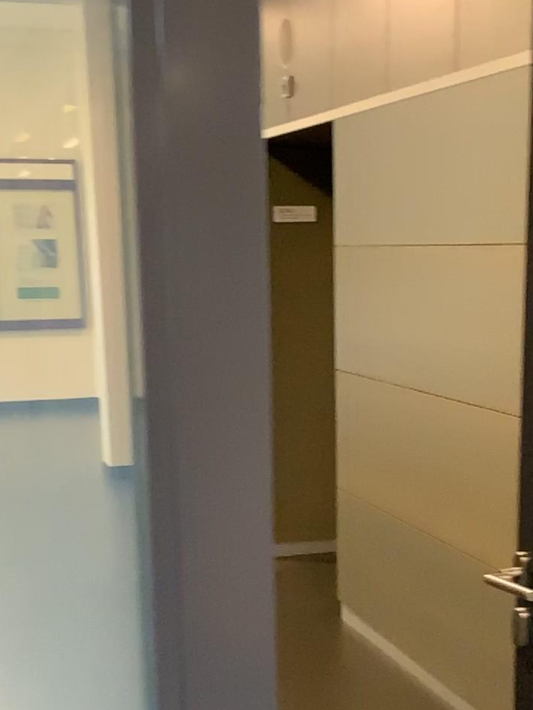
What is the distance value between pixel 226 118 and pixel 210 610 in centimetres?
34

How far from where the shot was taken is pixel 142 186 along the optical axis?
2.72 feet

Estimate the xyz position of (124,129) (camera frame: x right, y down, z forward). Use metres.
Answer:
(-0.10, -0.15, 0.83)

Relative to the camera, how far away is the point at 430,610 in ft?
13.9

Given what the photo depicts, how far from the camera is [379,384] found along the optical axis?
4.78m

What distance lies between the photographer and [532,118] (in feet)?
6.50

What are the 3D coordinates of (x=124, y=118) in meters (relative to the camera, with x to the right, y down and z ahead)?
(-0.09, -0.16, 0.83)

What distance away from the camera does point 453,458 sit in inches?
158

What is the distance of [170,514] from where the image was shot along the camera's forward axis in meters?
0.85

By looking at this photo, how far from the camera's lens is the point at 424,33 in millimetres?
4168

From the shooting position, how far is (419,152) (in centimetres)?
428

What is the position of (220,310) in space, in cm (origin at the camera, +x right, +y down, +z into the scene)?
(-3, -3, 83)

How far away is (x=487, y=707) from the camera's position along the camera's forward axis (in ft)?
12.7
